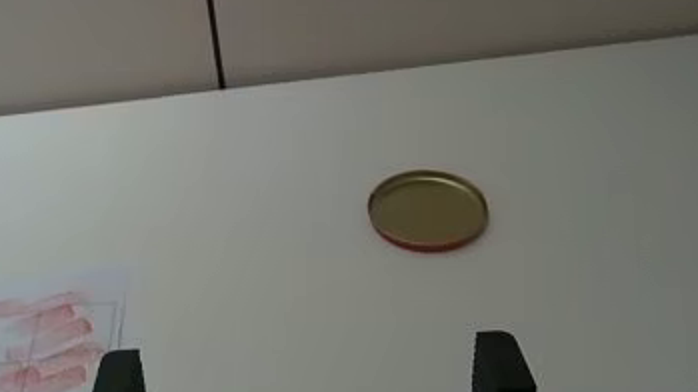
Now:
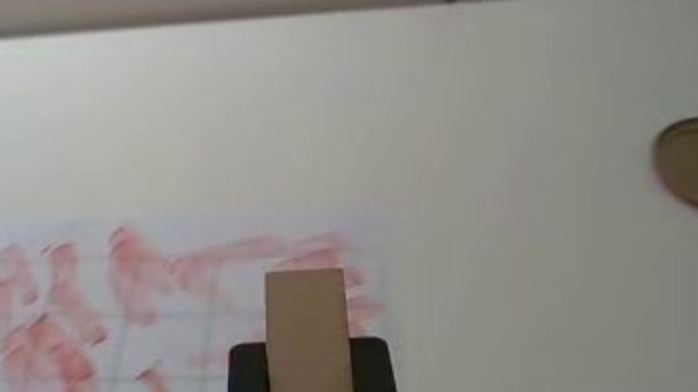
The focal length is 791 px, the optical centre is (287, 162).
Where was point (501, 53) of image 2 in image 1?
[254, 129]
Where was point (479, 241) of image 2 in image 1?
[206, 288]
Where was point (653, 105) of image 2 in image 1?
[376, 165]
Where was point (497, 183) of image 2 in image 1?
[230, 238]
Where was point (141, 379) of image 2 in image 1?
out of view
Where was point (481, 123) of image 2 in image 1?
[225, 188]
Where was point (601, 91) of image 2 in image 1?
[335, 156]
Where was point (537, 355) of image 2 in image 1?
[240, 381]
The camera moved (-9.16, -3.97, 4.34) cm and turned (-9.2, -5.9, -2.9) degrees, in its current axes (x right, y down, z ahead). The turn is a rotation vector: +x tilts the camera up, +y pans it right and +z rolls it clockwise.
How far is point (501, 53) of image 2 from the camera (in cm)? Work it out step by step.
Same point in image 1: (254, 129)
Lens distortion: small
Corrected for the turn = (254, 129) rotated by (9.2, 5.9, 2.9) degrees = (341, 0)
Parallax in x = 341 - 501 = -160 px
Pixels from centre = 341 - 287 = 54 px
Depth = (focal length · move right - pixels from centre · move ahead) / parallax = (791 · (-9.16) - 54 · 4.34) / (-160) = (-7245.56 - 234.36) / (-160) = -7479.92 / (-160) = 46.7 cm
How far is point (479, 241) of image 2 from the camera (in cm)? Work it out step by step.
Same point in image 1: (206, 288)
Lens distortion: small
Corrected for the turn = (206, 288) rotated by (9.2, 5.9, 2.9) degrees = (285, 157)
Parallax in x = 285 - 479 = -194 px
Pixels from centre = 285 - 287 = -2 px
Depth = (focal length · move right - pixels from centre · move ahead) / parallax = (791 · (-9.16) - (-2) · 4.34) / (-194) = (-7245.56 - (-8.68)) / (-194) = -7236.88 / (-194) = 37.3 cm
